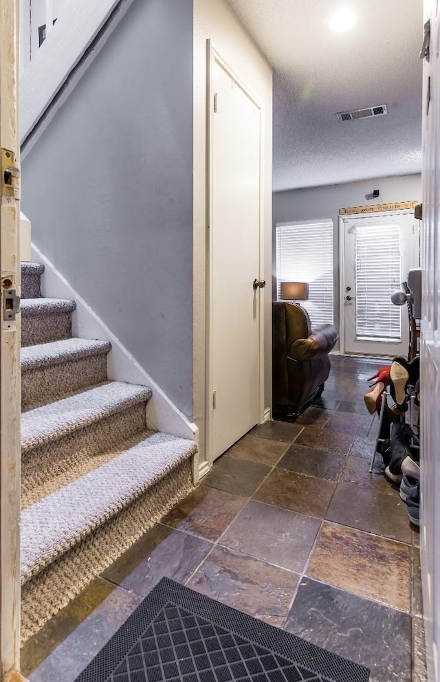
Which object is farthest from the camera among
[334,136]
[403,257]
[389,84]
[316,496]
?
[403,257]

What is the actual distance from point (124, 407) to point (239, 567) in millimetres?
874

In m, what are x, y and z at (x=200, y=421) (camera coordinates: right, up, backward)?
(-0.10, -0.42, -2.08)

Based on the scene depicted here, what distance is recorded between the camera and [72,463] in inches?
65.4

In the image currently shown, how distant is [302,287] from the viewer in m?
5.88

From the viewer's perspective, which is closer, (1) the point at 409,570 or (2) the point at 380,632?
(2) the point at 380,632

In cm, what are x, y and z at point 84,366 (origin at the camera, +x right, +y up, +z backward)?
(-72, -13, -211)

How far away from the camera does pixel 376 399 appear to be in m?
2.23

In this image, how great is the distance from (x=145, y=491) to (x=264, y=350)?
4.95 feet

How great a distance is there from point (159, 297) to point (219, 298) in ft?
1.16

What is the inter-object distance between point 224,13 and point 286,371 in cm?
231

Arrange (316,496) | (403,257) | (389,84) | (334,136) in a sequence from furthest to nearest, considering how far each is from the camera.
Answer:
(403,257) → (334,136) → (389,84) → (316,496)

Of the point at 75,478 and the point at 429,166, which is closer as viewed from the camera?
the point at 429,166

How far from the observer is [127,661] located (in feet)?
3.41

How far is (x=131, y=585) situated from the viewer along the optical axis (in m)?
1.31

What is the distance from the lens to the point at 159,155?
201cm

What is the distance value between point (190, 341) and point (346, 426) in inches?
61.6

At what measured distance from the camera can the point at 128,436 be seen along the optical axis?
6.59ft

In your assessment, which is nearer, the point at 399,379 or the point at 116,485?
the point at 116,485

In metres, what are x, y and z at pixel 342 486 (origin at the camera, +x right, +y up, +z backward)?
(0.62, -0.74, -2.01)

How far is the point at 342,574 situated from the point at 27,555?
1.03 m

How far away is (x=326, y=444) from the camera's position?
2.57 meters

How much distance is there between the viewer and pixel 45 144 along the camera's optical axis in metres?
2.43
